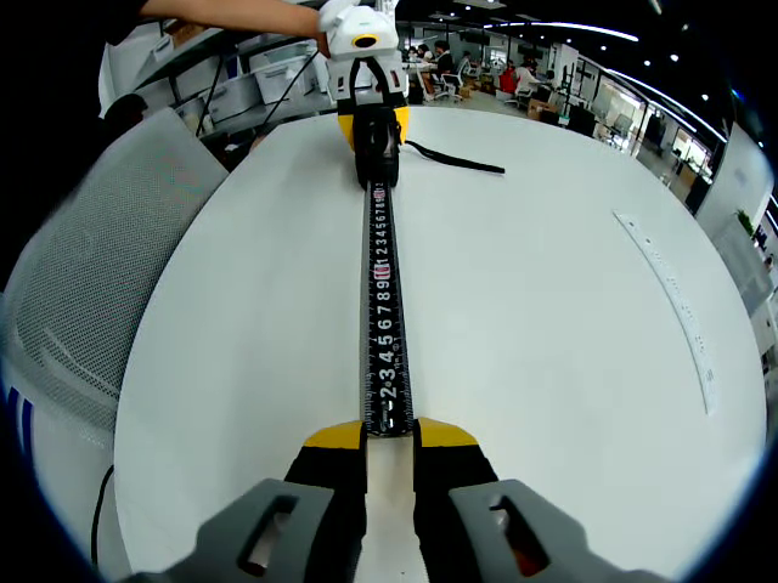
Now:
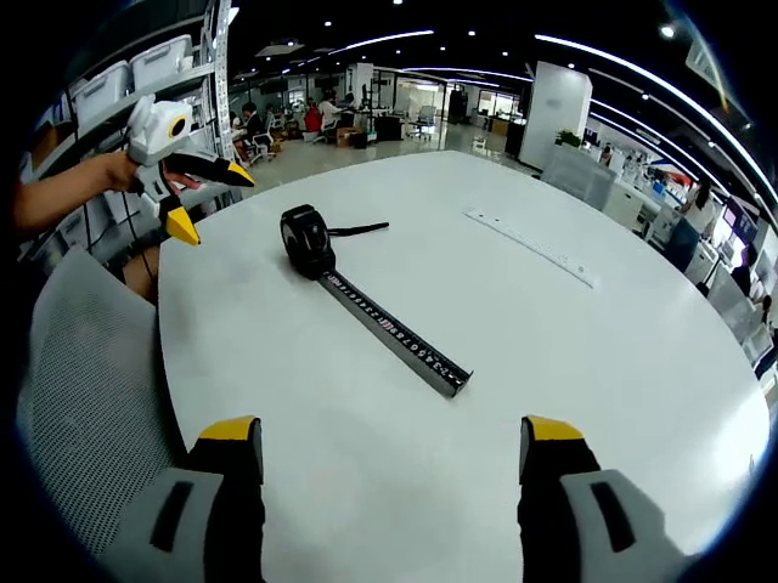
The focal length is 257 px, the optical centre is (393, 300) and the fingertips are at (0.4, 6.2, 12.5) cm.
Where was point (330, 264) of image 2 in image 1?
[390, 176]
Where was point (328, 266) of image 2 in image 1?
[387, 178]
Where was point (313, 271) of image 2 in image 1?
[363, 176]
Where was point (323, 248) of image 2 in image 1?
[385, 152]
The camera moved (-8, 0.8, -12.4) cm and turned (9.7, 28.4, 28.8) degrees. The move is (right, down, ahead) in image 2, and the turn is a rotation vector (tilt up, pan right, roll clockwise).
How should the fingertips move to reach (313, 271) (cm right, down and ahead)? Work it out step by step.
Match in image 1: (363, 176)
Lens distortion: small
Corrected for the turn = (363, 176) rotated by (-9.7, -28.4, -28.8) degrees = (163, 271)
Disparity in x = 163 - 313 = -150 px
Pixels from centre = 163 - 393 = -230 px
Depth = (focal length × move right - pixels from centre × move ahead) / disparity = (257 × (-8) - (-230) × (-12.4)) / (-150) = (-2056 - 2852) / (-150) = -4908 / (-150) = 32.7 cm
Right of the camera ≈ -10.6 cm
Down from the camera ≈ -3.9 cm
Offset = (right, down, depth) - fingertips = (-10.6, -3.9, 32.7) - (0.4, 6.2, 12.5) = (-11.0, -10.1, 20.2) cm
Would closing now pinch that exact spot? no
